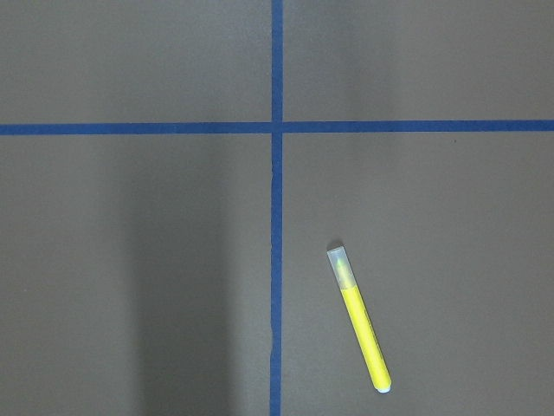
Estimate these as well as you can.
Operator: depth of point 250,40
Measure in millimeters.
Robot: 360 mm
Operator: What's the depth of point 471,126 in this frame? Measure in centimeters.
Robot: 35.8 cm
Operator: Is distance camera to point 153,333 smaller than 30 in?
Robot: yep
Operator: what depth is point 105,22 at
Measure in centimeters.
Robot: 36.2 cm
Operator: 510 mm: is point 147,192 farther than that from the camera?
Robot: nope
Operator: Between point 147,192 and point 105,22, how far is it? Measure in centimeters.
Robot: 15.9 cm
